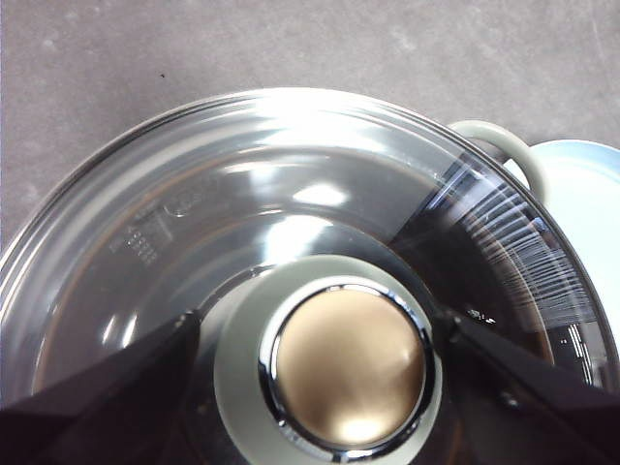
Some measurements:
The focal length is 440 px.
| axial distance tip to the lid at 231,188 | 0.070m |
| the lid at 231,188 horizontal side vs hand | left |
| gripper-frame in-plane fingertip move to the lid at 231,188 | 0.037m to the left and 0.023m up |
